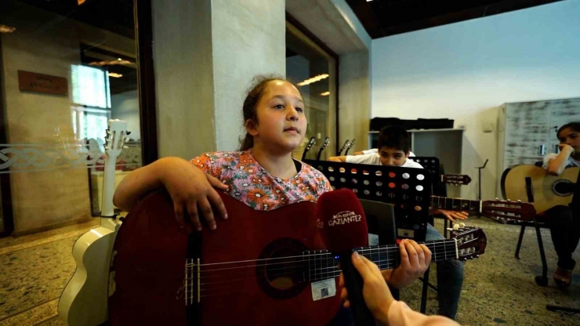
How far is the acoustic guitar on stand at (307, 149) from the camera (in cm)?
258.5
